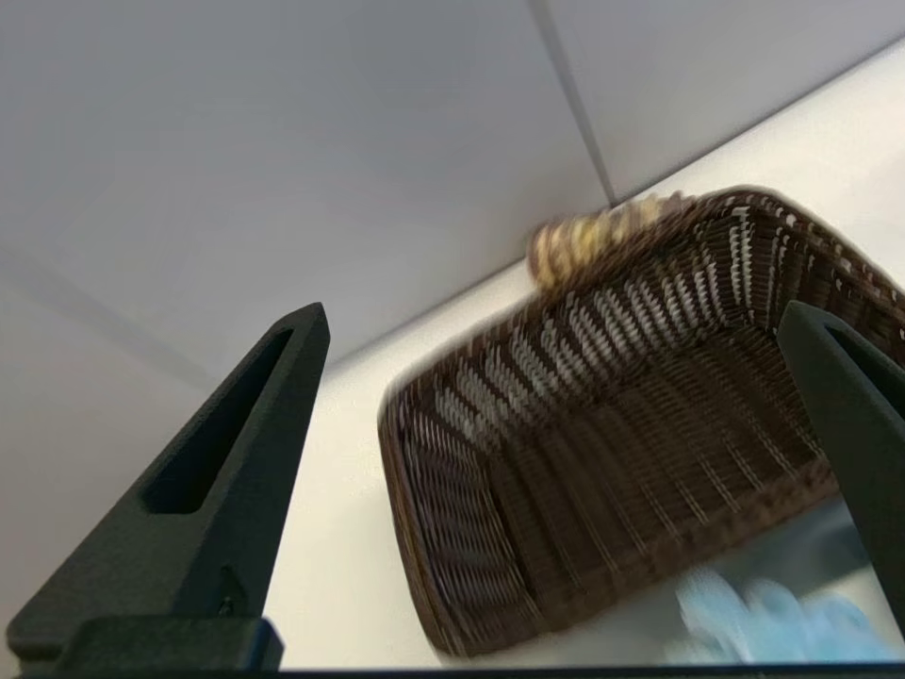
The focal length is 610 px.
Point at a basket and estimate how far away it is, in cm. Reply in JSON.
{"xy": [565, 326], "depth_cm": 42.7}
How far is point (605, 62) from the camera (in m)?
0.49
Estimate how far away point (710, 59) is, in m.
0.51
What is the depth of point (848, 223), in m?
0.47
